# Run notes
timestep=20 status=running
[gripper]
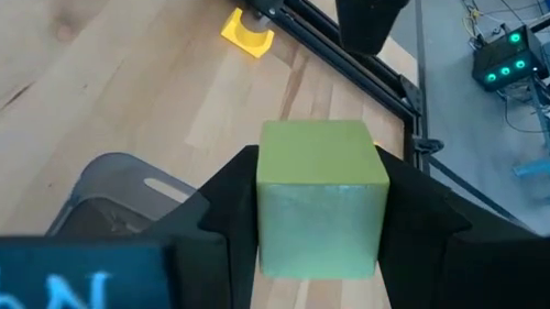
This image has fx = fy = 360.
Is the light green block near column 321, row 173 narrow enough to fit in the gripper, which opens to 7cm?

Yes

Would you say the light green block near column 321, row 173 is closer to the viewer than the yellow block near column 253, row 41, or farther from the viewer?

Closer

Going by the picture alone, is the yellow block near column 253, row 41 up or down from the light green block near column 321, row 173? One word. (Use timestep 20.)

Up

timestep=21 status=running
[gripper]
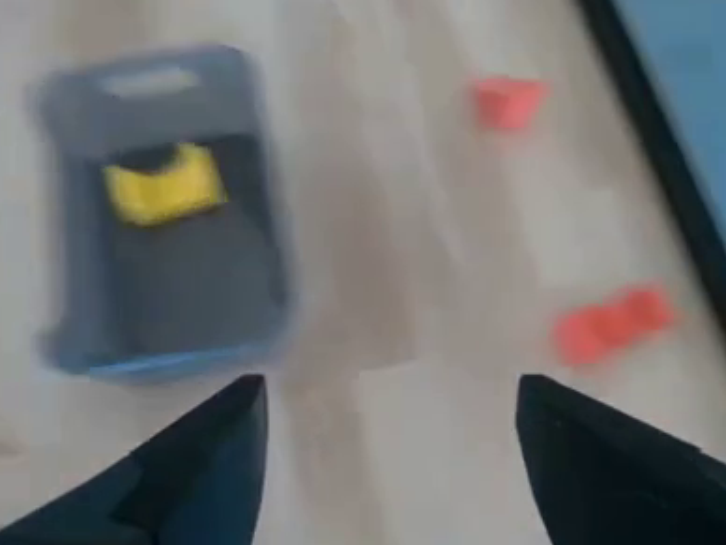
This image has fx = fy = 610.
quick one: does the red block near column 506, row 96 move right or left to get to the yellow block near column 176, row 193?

Left

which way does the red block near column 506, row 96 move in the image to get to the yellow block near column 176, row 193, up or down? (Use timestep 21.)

Down

